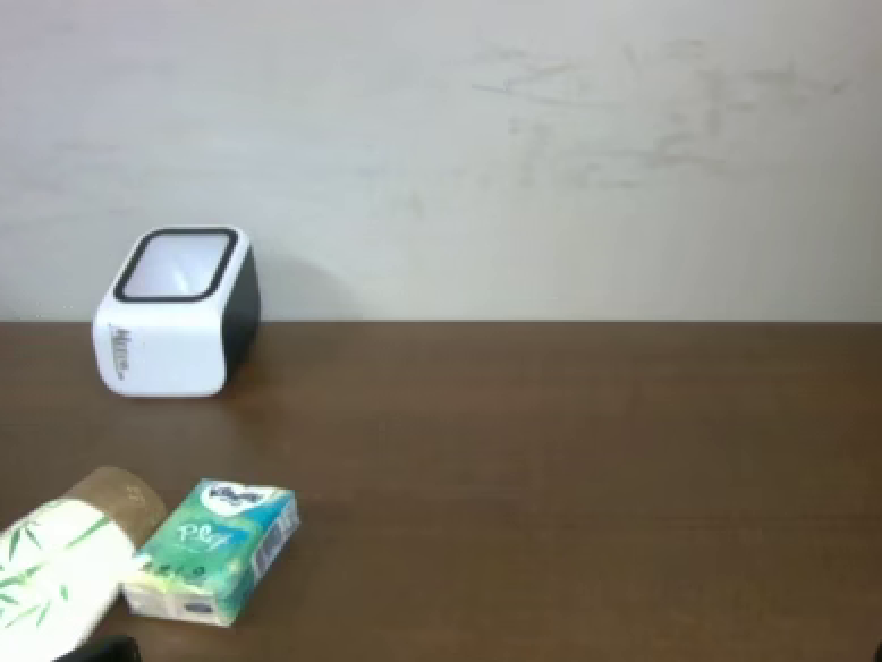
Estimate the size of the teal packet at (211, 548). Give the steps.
Actual size ≈ 7.1 cm
Edge pixels: (165, 617), (253, 487)
Size in pixels = √((253 − 165)² + (617 − 487)²) = 157 px
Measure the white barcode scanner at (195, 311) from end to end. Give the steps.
Actual size ≈ 11.3 cm
Edge pixels: (98, 311), (259, 311)
Size in pixels = 259 − 98 = 161 px
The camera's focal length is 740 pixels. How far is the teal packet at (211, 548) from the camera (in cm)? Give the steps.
Depth = focal length × actual size ÷ size in pixels = 740 × 7.1 ÷ 157 = 33.5 cm
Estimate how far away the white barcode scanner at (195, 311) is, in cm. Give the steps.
Depth = focal length × actual size ÷ size in pixels = 740 × 11.3 ÷ 161 = 51.9 cm
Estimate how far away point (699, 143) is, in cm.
55.4
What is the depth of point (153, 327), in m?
0.492
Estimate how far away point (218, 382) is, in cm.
51.2
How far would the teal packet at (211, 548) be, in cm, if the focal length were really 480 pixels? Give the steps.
Depth = focal length × actual size ÷ size in pixels = 480 × 7.1 ÷ 157 = 21.7 cm
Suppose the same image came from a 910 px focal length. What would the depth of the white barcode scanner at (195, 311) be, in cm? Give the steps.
Depth = focal length × actual size ÷ size in pixels = 910 × 11.3 ÷ 161 = 63.9 cm
